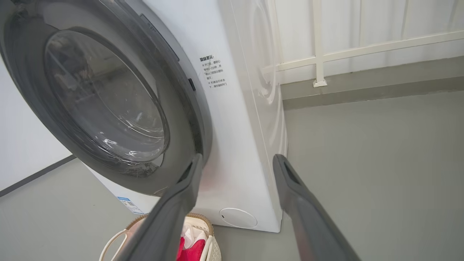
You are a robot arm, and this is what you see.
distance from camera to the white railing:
83.6cm
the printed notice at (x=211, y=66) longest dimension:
4.9cm
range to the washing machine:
26.9cm
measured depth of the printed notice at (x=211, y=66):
27.0cm
